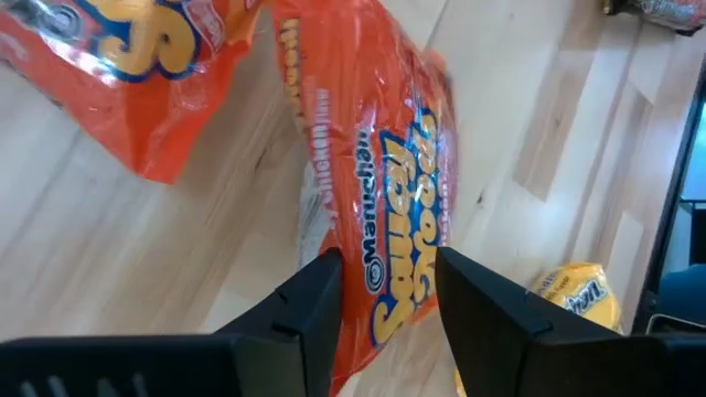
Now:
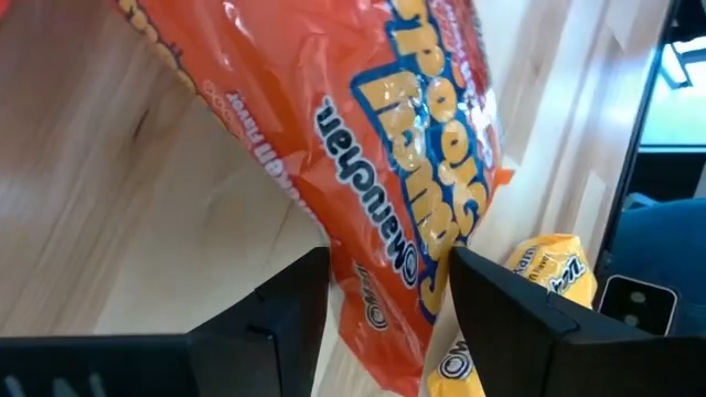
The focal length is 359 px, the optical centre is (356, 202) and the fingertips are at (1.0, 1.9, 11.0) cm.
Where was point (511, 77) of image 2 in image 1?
[532, 128]
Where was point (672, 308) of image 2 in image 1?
out of view
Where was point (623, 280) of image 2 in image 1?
[667, 319]
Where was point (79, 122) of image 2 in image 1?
[230, 155]
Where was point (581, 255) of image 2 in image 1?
[603, 280]
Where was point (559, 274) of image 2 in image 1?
[578, 293]
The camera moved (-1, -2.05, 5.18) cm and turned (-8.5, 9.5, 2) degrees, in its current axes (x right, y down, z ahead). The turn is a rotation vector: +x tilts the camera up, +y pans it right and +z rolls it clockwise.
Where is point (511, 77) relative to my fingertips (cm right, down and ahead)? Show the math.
Match in image 1: (532, 128)
Lens distortion: small
Without the rotation = (532, 128) rotated by (8.5, -9.5, -2) degrees = (465, 72)
Disparity in x = 465 − 511 = -46 px
Pixels from centre = 465 − 356 = 109 px
Depth = (focal length × move right − pixels from centre × move ahead) ÷ disparity = (359 × (-1) − 109 × 5.18) ÷ (-46) = (-359 − 564.62) ÷ (-46) = -923.62 ÷ (-46) = 20.1 cm
Right of the camera = (x − centre x) × depth ÷ focal length = (511 − 356) × 20.1 ÷ 359 = 8.7 cm
Down from the camera = (y − centre y) × depth ÷ focal length = (77 − 202) × 20.1 ÷ 359 = -7.0 cm
From the fingertips = (right, down, depth) − fingertips = (8.7, -7.0, 20.1) − (1.0, 1.9, 11.0) = (7.7, -8.9, 9.1) cm
Would the fingertips close on that exact spot? no
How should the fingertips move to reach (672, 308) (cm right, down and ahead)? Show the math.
Match in image 1: out of view, so can't triangulate
Depth ≈ 24.9 cm
Right of the camera ≈ 22.3 cm
Down from the camera ≈ 7.5 cm
From the fingertips = (right, down, depth) − fingertips = (22.3, 7.5, 24.9) − (1.0, 1.9, 11.0) = (21.3, 5.6, 13.9) cm
Would the fingertips close on that exact spot? no
